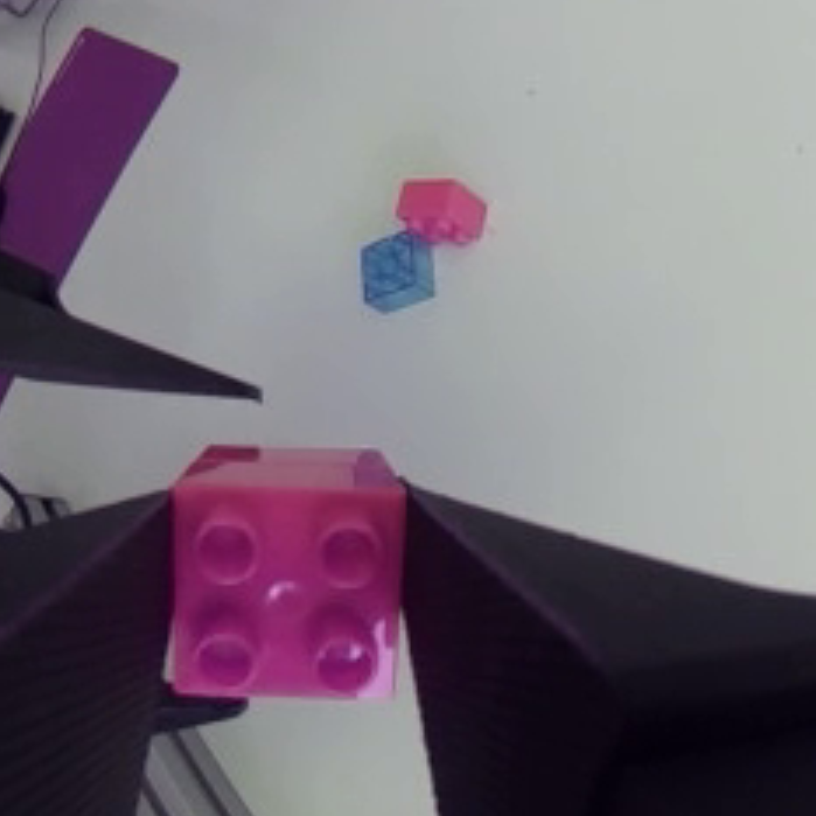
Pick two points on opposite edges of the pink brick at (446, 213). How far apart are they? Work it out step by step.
Actual size ≈ 4.4 cm
Endpoints: (393, 213), (485, 213)
Apparent size = 485 - 393 = 92 px
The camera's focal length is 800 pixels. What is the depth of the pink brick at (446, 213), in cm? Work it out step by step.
Distance = focal length · actual size / apparent size = 800 · 4.4 / 92 = 38.3 cm
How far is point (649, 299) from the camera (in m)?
0.313
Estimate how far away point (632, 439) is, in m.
0.300
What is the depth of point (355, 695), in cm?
10.5
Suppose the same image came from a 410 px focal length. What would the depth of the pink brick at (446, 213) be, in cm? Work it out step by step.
Distance = focal length · actual size / apparent size = 410 · 4.4 / 92 = 19.6 cm
